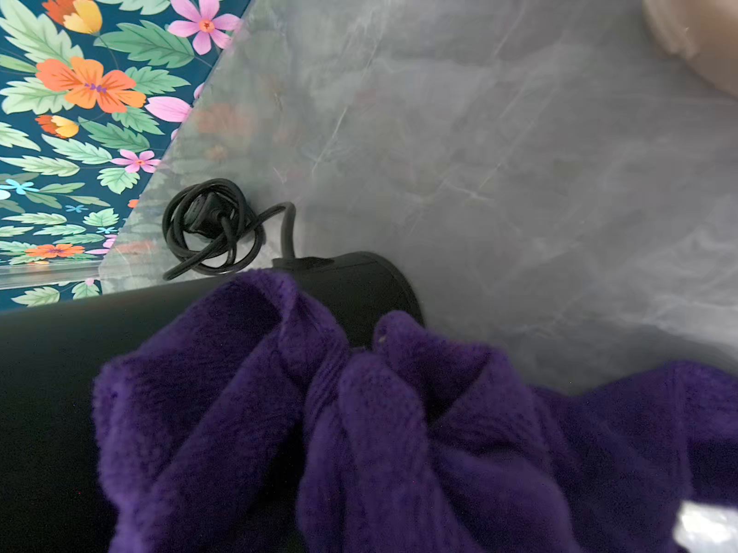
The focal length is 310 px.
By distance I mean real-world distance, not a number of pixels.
Input: how far between point (694,84) and point (707,355)
Output: 0.087 metres.
Input: Can you tell how far point (257,37) is from the camera?
Output: 0.259 metres.
Input: Answer this for the image: point (694,84) closer to the camera than point (4,97)?
Output: Yes.
